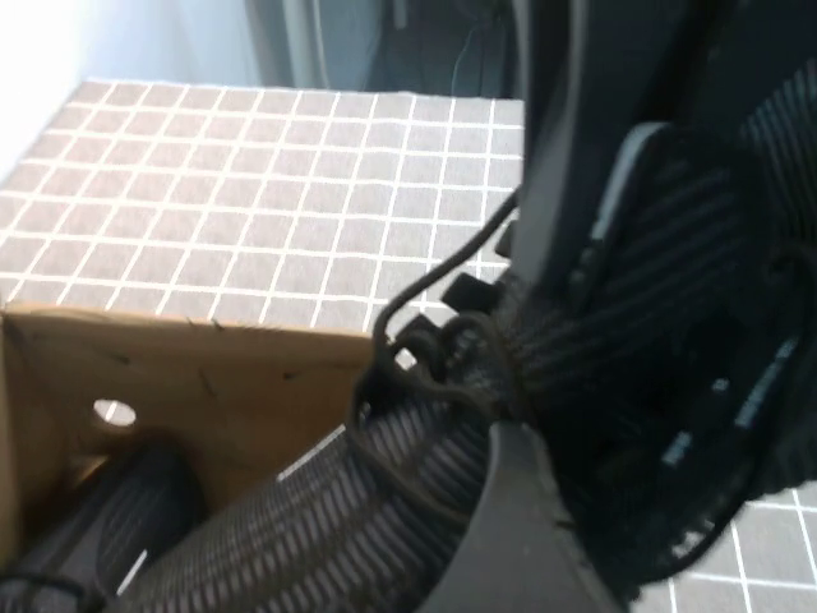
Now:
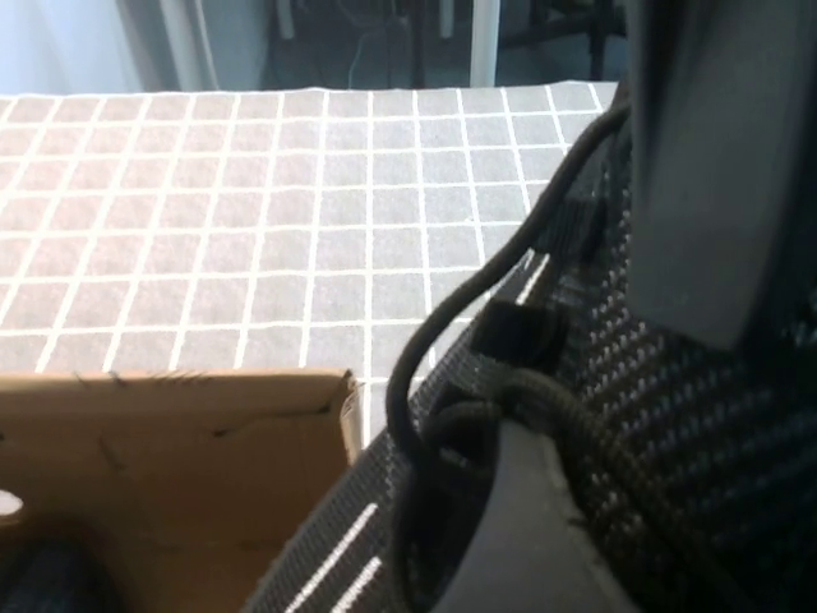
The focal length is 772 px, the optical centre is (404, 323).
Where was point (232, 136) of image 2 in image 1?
[328, 132]
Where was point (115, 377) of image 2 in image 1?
[215, 323]
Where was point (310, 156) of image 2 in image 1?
[393, 155]
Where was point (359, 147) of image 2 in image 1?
[436, 149]
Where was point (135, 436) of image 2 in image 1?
[226, 370]
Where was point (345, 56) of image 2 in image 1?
[451, 48]
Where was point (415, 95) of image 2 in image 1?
[493, 104]
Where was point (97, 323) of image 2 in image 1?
[203, 283]
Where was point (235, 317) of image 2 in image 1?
[313, 289]
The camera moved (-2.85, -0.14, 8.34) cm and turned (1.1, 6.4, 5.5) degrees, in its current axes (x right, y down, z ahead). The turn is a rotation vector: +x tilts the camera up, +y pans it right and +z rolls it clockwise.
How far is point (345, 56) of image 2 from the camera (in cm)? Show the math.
In image 1: (451, 48)
Lens distortion: small
Corrected for the turn = (451, 48) rotated by (-1.1, -6.4, -5.5) degrees = (339, 65)
Parallax in y = 65 - 56 = 9 px, too small to triangulate
Depth: about 231.3 cm
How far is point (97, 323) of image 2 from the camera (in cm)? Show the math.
In image 1: (203, 283)
Lens distortion: small
Corrected for the turn = (203, 283) rotated by (-1.1, -6.4, -5.5) degrees = (106, 321)
Parallax in x = 106 - 97 = 9 px, too small to triangulate
Depth: about 49.5 cm
